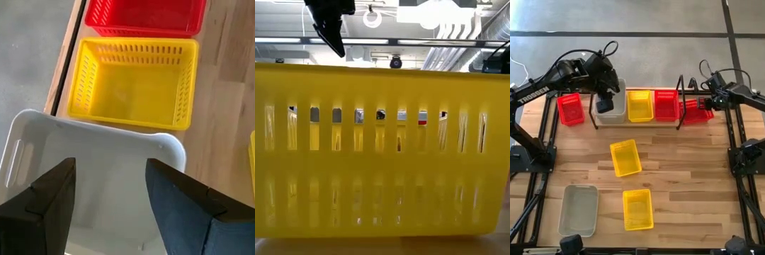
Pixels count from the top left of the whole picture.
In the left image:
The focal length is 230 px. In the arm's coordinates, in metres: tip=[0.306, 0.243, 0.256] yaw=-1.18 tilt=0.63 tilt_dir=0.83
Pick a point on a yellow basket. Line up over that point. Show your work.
Yellow basket: at (134, 83)
Where the gripper would land: (152, 176)
Offset right in the picture ≈ -0.017 m
Offset up in the picture ≈ 0.140 m
Picture right, in the arm's axes = (cos(yaw), sin(yaw)) = (cos(-1.18), sin(-1.18)) = (0.381, -0.925)
Picture up, in the arm's axes = (-sin(yaw), cos(yaw)) = (0.925, 0.381)
Move = offset right × picture right + offset up × picture up = -0.017 × (0.381, -0.925) + 0.140 × (0.925, 0.381) = (0.123, 0.069) m
Target = tip + move = (0.306, 0.243) + (0.123, 0.069) = (0.429, 0.312) m
Length of the move = √(0.123² + 0.069²) = 0.141 m
Lined up before the move (within 0.02 m)? 0.141 ≥ 0.02, so no
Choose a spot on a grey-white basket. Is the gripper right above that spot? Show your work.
Grey-white basket: at (86, 159)
Where the gripper would land: (152, 176)
Offset right in the picture ≈ -0.091 m
Offset up in the picture ≈ 0.025 m
Picture right, in the arm's axes = (cos(yaw), sin(yaw)) = (cos(-1.18), sin(-1.18)) = (0.381, -0.925)
Picture up, in the arm's axes = (-sin(yaw), cos(yaw)) = (0.925, 0.381)
Move = offset right × picture right + offset up × picture up = -0.091 × (0.381, -0.925) + 0.025 × (0.925, 0.381) = (-0.012, 0.094) m
Target = tip + move = (0.306, 0.243) + (-0.012, 0.094) = (0.294, 0.337) m
Length of the move = √((-0.012)² + 0.094²) = 0.095 m
Lined up (within 0.02 m)? 0.095 ≥ 0.02, so no
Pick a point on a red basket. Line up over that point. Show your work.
Red basket: at (144, 16)
Where the gripper would land: (152, 176)
Offset right in the picture ≈ 0.005 m (measured in the arm's xy plane; from this camera angle, the point appears left of the landing spot)
Offset up in the picture ≈ 0.256 m
Picture right, in the arm's axes = (cos(yaw), sin(yaw)) = (cos(-1.18), sin(-1.18)) = (0.381, -0.925)
Picture up, in the arm's axes = (-sin(yaw), cos(yaw)) = (0.925, 0.381)
Move = offset right × picture right + offset up × picture up = 0.005 × (0.381, -0.925) + 0.256 × (0.925, 0.381) = (0.239, 0.093) m
Target = tip + move = (0.306, 0.243) + (0.239, 0.093) = (0.545, 0.336) m
Length of the move = √(0.239² + 0.093²) = 0.256 m
Lined up before the move (within 0.02 m)? 0.256 ≥ 0.02, so no
